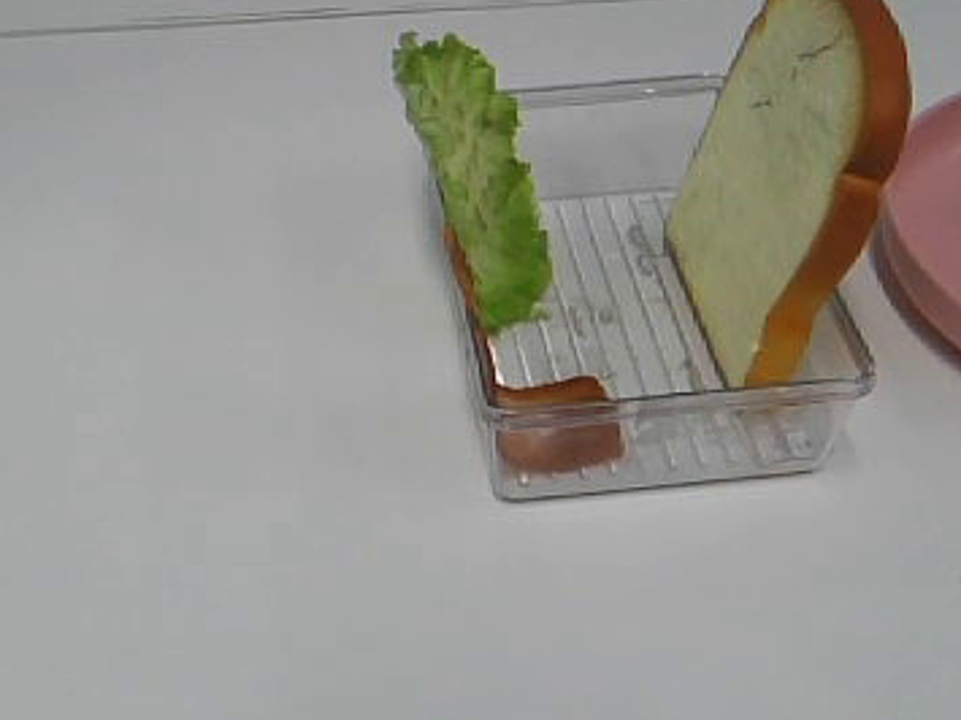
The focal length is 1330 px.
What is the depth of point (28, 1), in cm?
69.4
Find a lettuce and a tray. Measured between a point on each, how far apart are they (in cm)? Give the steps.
Lettuce: at (461, 115), depth ≈ 50.8 cm
Tray: at (605, 147), depth ≈ 57.5 cm
Offset across the image ≈ 6.4 cm
Depth offset = 57.5 - 50.8 = 6.7 cm
Total distance = √(offset across the image² + depth offset²) = √(6.4² + 6.7²) = 9.3 cm
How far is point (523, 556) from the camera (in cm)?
45.8
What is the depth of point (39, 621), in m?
0.44
